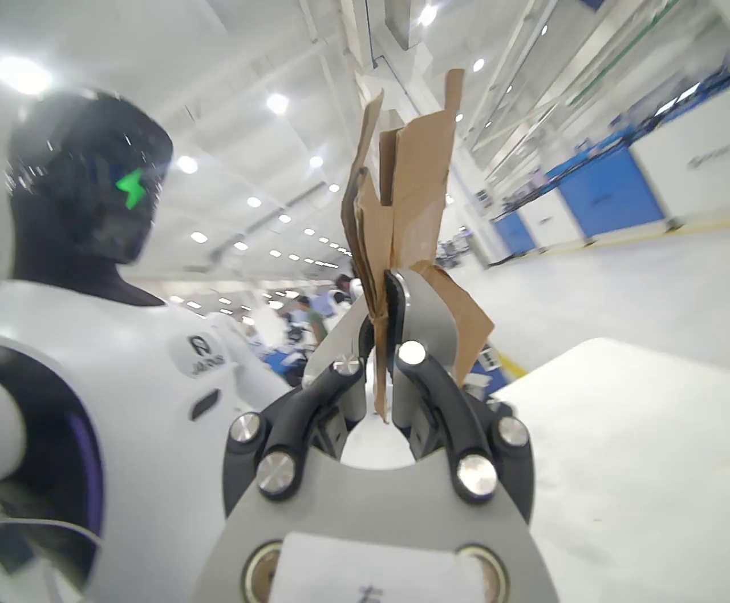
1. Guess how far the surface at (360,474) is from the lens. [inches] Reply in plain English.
Roughly 2.2 inches.
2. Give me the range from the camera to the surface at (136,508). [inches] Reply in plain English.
Its depth is about 9.7 inches.
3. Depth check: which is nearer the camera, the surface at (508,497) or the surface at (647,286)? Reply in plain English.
The surface at (508,497) is nearer the lens.
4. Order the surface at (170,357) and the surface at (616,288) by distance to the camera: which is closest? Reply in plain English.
The surface at (170,357) is closer to the camera.
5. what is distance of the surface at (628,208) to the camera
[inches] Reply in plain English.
Depth: 127.7 inches.
